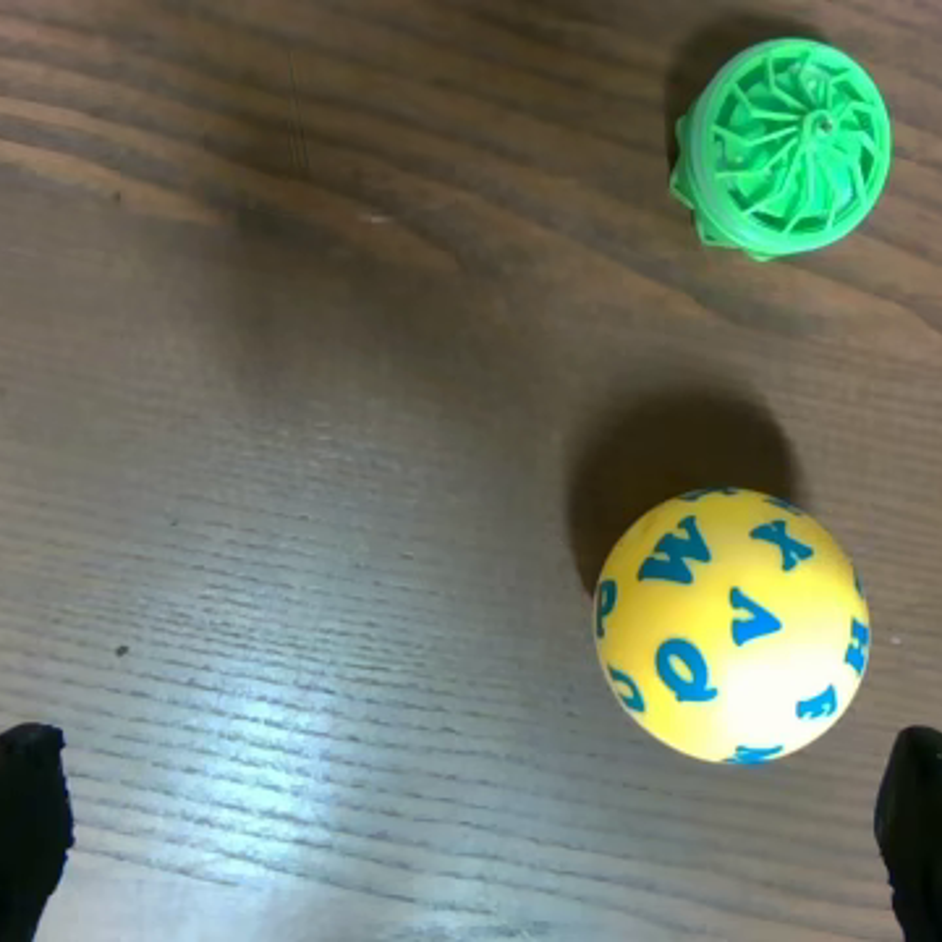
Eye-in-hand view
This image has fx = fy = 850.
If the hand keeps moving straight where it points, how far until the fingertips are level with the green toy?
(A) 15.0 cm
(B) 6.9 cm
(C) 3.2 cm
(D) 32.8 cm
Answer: (A)
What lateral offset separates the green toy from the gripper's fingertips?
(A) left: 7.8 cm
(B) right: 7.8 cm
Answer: (B)
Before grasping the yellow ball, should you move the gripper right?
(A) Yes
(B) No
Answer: (A)
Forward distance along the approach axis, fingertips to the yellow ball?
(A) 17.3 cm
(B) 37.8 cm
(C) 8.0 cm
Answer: (C)
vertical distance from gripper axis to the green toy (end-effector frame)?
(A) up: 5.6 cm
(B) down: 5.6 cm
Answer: (A)
